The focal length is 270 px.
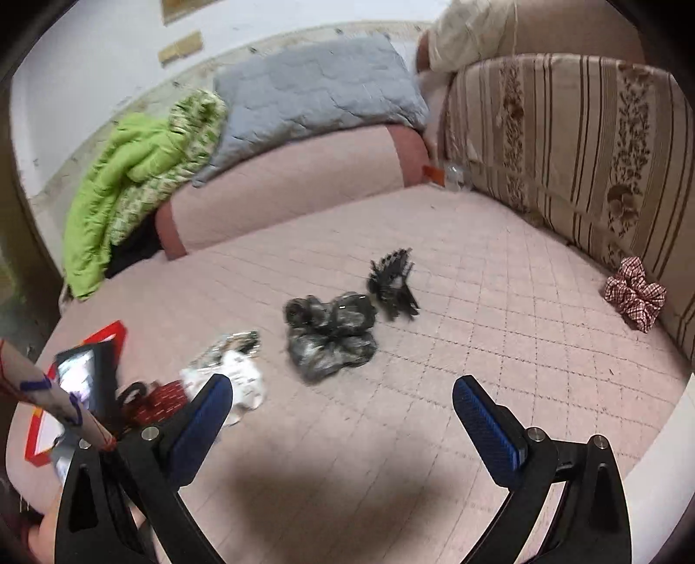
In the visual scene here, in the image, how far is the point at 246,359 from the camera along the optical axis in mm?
247

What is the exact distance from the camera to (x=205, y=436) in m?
0.077

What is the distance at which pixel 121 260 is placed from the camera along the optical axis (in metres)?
0.634

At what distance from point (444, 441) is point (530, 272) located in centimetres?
25.3

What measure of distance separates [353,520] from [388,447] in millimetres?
64

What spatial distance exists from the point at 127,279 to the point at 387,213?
0.719 m

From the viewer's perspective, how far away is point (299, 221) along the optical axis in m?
0.597

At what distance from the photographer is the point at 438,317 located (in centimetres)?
27.4

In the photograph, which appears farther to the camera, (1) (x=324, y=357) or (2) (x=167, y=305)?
(2) (x=167, y=305)

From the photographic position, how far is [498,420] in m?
0.072

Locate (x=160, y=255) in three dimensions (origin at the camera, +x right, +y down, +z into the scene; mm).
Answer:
(-560, -136, 679)

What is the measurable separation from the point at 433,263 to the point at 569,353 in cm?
21.8

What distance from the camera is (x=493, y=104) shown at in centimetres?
36.0

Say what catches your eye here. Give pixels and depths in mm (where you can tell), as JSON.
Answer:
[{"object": "plaid scrunchie", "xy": [635, 295]}, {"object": "striped cushion", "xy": [564, 151]}, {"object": "grey scrunchie", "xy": [331, 334], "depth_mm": 239}]

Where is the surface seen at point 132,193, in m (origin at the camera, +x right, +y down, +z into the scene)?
(-0.655, -0.329, 0.591)

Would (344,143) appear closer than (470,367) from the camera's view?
No

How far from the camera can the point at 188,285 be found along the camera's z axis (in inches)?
18.55

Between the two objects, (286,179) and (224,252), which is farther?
(286,179)
